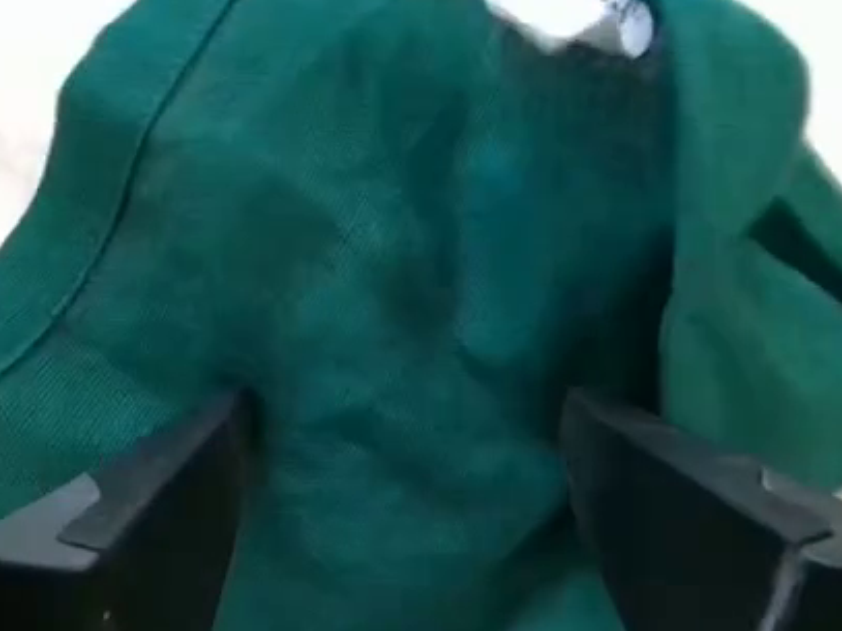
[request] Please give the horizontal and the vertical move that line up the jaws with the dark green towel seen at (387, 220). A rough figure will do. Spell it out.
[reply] Left: zero centimetres and up: three centimetres
